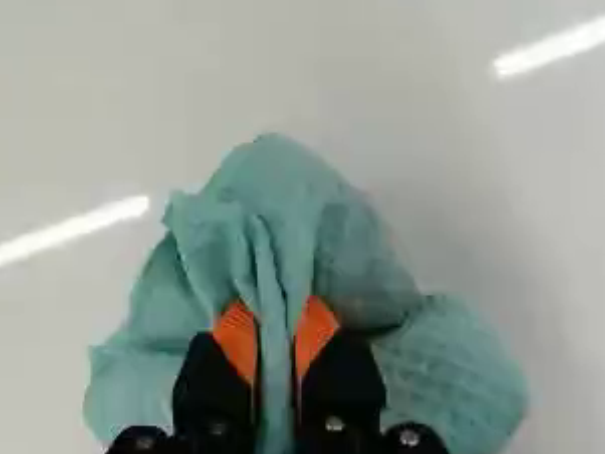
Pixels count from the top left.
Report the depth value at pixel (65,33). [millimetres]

370

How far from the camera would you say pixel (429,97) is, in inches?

12.0

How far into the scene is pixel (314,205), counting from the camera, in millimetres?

155

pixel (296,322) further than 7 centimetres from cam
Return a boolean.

true

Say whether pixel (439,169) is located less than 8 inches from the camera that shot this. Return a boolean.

false

